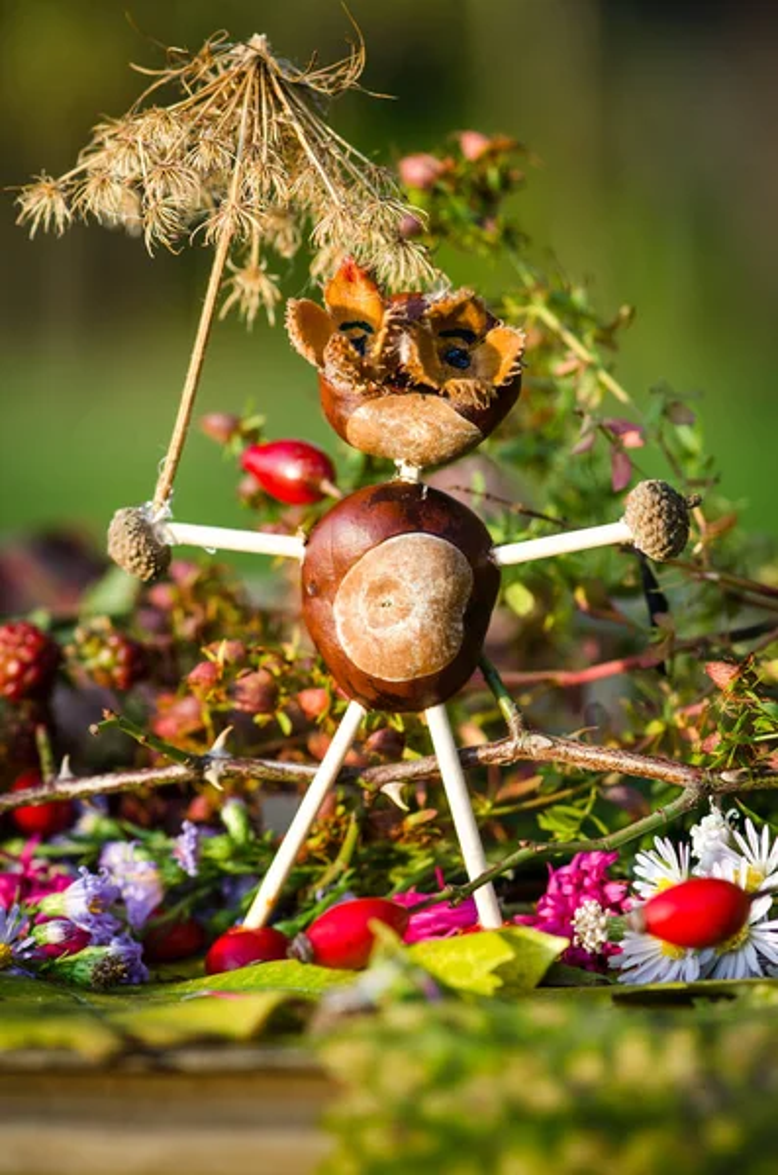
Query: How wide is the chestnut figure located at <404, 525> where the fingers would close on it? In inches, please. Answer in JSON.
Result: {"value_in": 3.2}
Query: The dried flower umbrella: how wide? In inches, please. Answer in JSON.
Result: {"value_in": 2.2}
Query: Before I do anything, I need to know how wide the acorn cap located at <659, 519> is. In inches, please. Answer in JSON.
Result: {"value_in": 0.4}
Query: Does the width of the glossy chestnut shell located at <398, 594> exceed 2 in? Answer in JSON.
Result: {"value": false}
